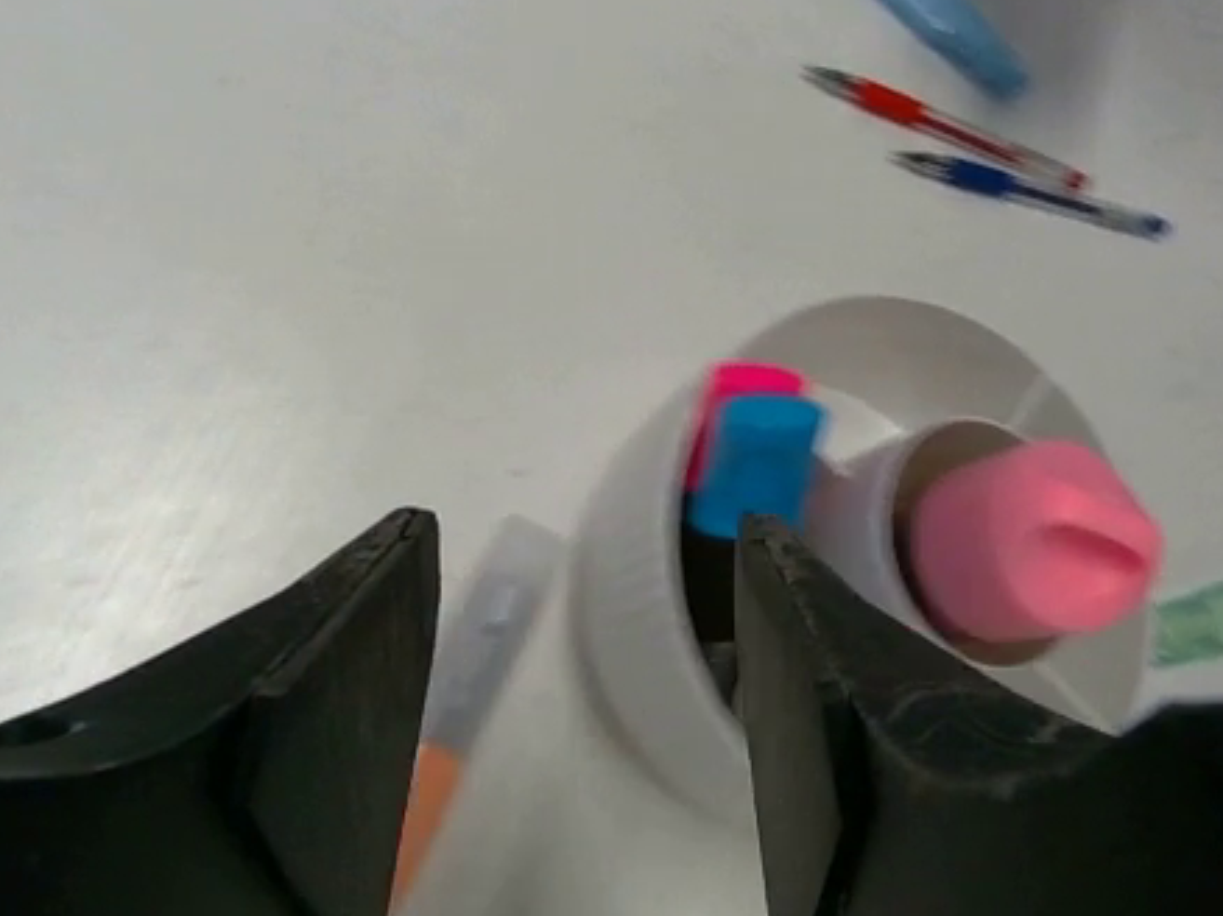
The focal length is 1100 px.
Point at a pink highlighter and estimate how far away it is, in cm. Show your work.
Location: (1028, 543)
Opposite edges: (905, 561), (1153, 523)
Apparent size = √((1153 − 905)² + (561 − 523)²) = 251 px
True size ≈ 5.3 cm
Distance = focal length × true size ÷ apparent size = 1100 × 5.3 ÷ 251 = 23.2 cm
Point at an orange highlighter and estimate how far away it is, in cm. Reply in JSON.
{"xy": [478, 646], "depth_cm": 33.2}
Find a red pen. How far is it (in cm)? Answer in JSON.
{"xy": [880, 101], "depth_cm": 44.5}
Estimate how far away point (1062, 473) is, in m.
0.227
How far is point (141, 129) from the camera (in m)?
0.343
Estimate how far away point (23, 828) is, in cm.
5.0
